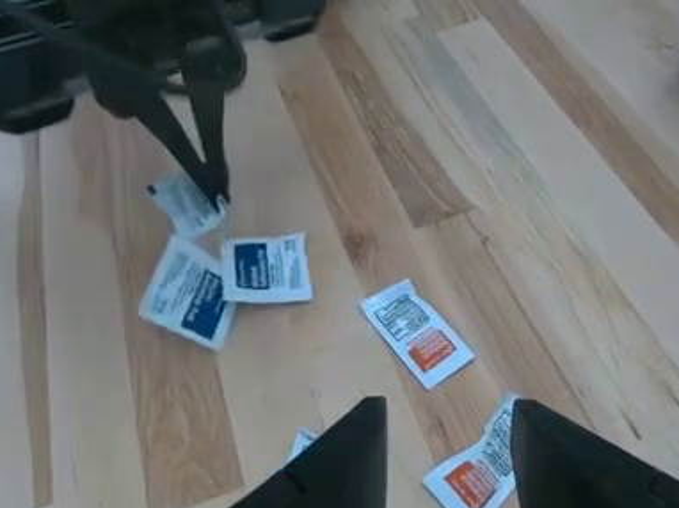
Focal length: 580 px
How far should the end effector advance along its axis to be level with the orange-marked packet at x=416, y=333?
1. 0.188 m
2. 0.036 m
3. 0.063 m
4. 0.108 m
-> 1.
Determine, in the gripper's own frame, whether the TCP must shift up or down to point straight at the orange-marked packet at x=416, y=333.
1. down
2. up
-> 1.
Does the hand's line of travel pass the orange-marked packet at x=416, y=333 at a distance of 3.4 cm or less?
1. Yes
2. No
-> 2.
